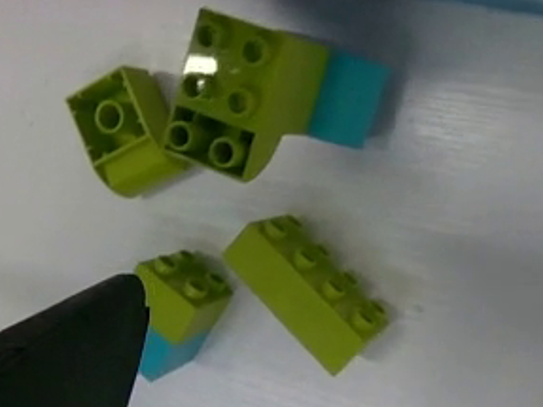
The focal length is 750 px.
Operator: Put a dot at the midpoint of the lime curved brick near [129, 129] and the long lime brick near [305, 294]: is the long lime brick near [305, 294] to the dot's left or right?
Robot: Right
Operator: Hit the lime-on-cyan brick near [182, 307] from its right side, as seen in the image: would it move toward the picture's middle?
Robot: No
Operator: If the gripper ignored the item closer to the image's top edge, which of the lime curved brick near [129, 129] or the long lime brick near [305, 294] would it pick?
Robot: The long lime brick
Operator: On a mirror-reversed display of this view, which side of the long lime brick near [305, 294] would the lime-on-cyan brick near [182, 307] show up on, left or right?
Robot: Right
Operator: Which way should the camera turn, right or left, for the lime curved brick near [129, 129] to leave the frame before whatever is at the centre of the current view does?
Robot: Right
